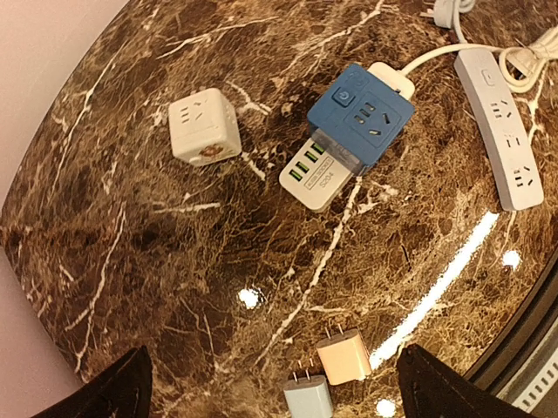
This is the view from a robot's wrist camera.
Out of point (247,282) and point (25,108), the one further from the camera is point (25,108).
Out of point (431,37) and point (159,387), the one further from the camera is point (159,387).
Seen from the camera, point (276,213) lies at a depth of 30 centimeters.
